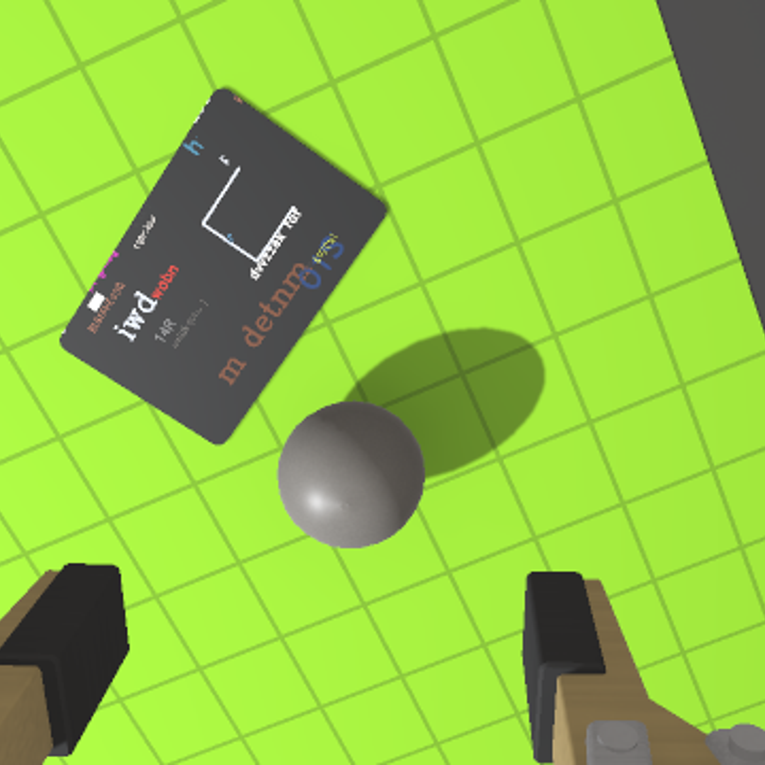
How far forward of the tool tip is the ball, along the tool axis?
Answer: 83 mm
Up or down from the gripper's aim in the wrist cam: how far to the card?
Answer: 28 mm up
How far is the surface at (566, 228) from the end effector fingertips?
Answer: 140 mm
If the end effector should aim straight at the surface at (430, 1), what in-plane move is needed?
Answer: 14 mm to the right / 96 mm up
